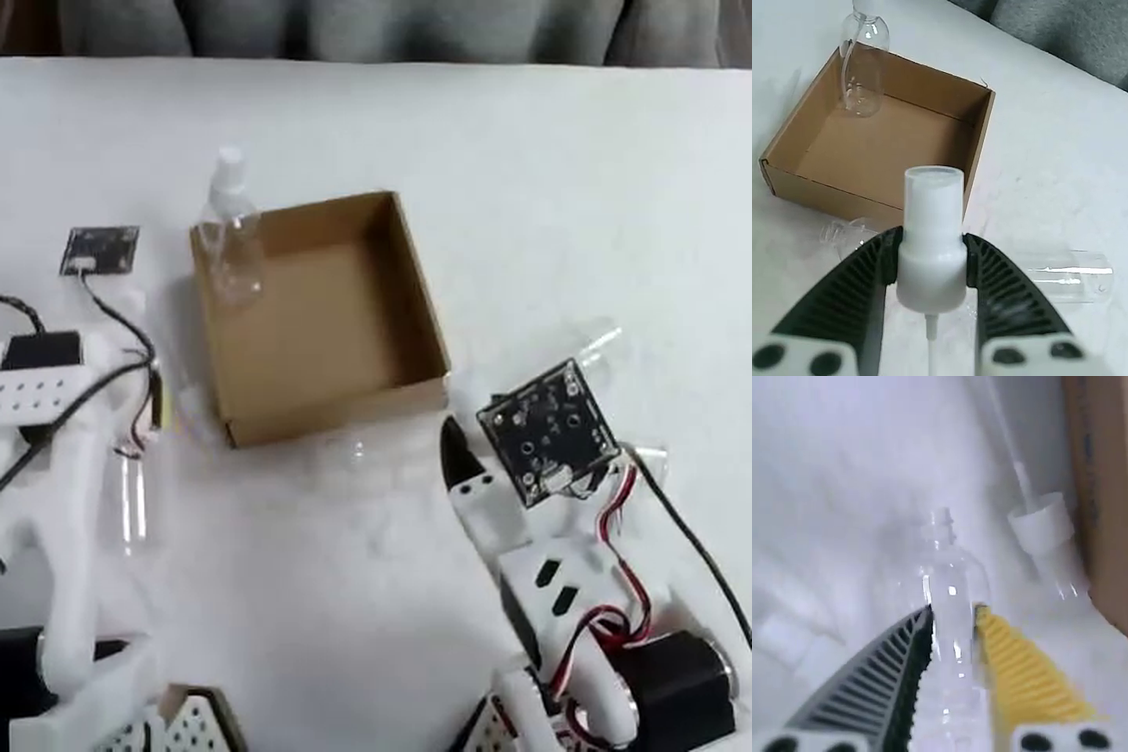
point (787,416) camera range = 13.3 cm
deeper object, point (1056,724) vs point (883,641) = point (883,641)
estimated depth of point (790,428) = 13.4 cm
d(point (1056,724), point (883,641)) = 5.4 cm
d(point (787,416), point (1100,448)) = 10.9 cm
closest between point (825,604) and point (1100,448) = point (1100,448)
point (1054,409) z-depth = 12.8 cm
